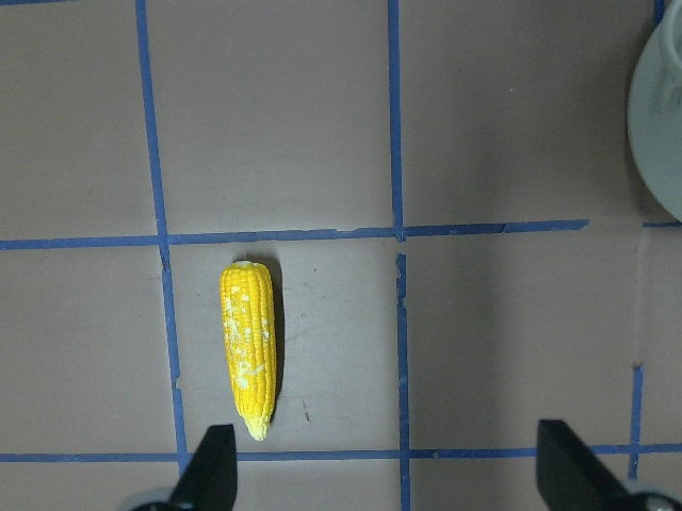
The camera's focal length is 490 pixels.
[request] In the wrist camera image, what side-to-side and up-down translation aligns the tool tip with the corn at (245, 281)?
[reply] 10.5 cm to the left and 0.2 cm up
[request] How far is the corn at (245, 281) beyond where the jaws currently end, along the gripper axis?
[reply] 29.5 cm
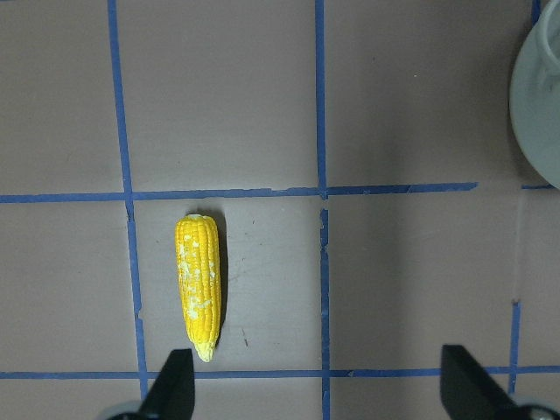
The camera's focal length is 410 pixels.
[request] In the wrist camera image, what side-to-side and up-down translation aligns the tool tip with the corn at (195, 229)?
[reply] 11.2 cm to the left and 0.4 cm up
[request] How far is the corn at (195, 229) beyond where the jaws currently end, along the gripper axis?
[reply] 29.4 cm
